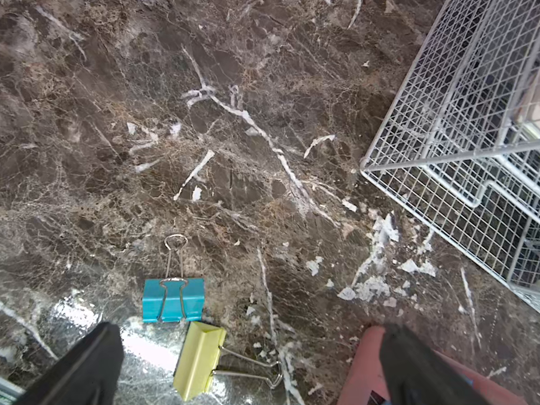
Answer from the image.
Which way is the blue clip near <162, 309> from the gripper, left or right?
left

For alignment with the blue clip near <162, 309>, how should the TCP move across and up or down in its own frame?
Left by 7.3 cm, then down by 12.5 cm

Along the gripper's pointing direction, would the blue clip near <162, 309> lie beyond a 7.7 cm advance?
Yes

